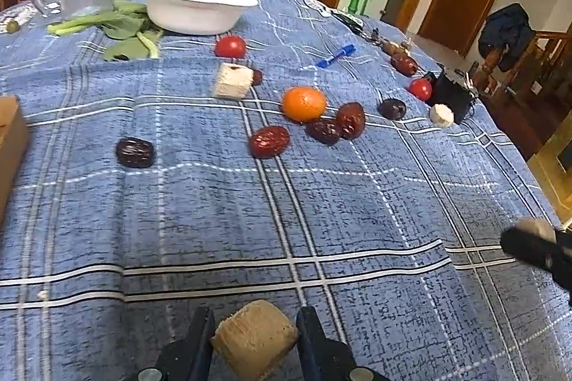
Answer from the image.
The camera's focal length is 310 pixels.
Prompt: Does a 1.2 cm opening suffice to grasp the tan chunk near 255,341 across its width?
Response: nope

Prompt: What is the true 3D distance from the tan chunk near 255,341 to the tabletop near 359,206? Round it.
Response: I'd say 14 cm.

